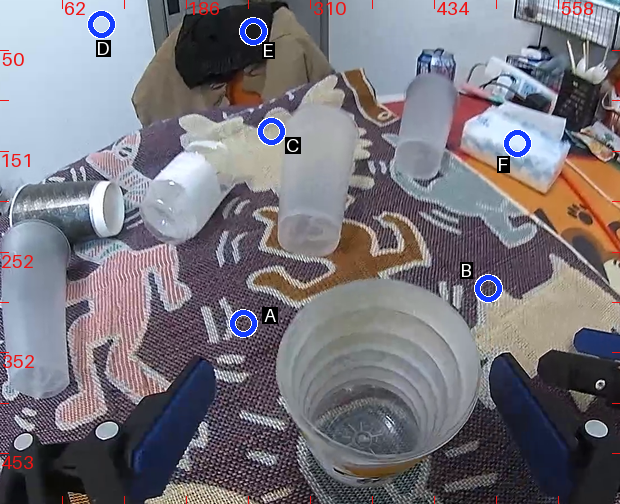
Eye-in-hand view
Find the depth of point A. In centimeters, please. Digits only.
26.5
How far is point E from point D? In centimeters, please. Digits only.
95.7
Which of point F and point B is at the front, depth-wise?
point B
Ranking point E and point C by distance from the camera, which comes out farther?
point E
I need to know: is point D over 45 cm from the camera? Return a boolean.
True
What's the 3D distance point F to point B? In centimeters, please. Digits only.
22.9
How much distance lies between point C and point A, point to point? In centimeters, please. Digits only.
32.1
